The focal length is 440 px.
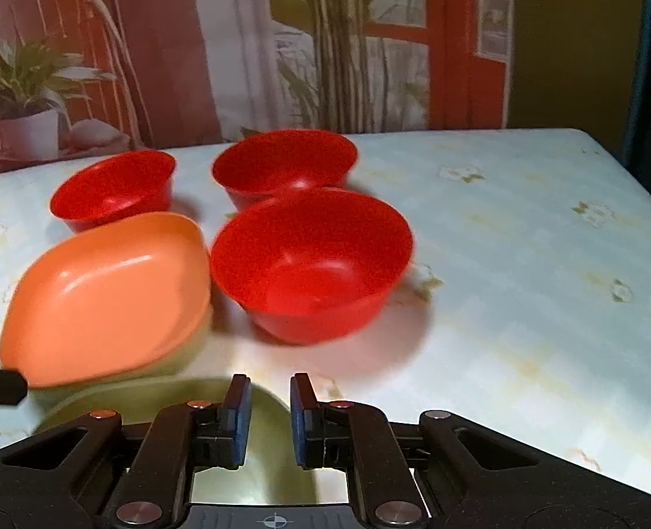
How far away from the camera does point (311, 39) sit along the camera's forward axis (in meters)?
0.492

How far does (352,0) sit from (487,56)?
177mm

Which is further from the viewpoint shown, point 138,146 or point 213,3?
point 138,146

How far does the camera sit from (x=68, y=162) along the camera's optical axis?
1.740 feet

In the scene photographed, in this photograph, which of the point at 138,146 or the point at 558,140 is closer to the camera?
the point at 558,140

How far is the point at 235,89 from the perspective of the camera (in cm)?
54.2

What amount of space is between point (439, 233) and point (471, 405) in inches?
5.98

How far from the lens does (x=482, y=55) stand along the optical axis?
0.481m

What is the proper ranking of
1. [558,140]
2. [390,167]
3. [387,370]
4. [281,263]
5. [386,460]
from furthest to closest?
[558,140], [390,167], [281,263], [387,370], [386,460]

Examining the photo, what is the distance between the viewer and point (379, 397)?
0.224 metres

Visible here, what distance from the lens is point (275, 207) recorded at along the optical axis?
0.292 m

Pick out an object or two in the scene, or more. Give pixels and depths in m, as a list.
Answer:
- table [555,293]: 0.274 m

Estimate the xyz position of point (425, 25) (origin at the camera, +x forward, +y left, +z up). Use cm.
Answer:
(46.6, -12.5, 28.4)

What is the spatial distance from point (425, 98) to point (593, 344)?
38.3cm

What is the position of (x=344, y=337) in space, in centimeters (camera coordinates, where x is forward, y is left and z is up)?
(25.8, -1.1, -4.3)

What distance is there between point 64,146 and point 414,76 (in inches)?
20.81

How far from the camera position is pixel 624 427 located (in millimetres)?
188

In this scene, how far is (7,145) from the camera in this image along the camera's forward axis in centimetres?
59.5
